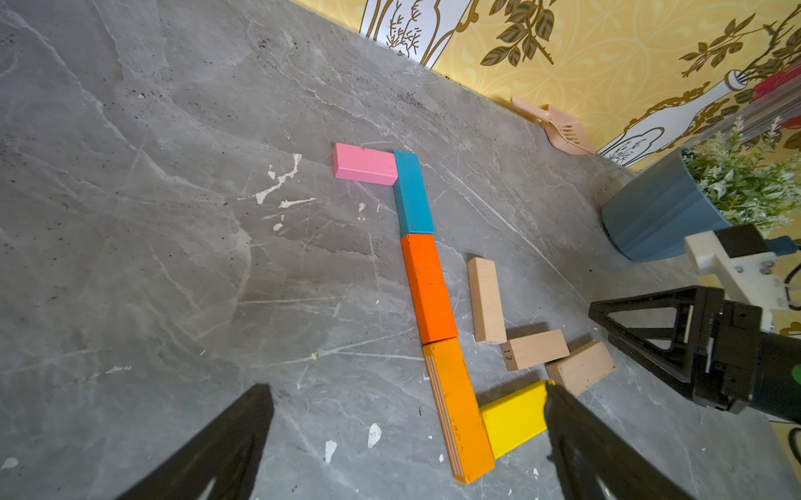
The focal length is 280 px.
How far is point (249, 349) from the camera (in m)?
0.176
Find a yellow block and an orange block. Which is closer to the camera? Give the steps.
Yellow block: pixel (513, 415), depth ~ 22.3 cm
Orange block: pixel (471, 455), depth ~ 19.7 cm
Compare the depths: 19.7 < 22.3
Closer: orange block
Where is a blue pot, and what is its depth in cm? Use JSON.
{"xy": [660, 209], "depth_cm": 37.5}
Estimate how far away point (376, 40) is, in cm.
41.5
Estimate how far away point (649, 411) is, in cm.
31.9
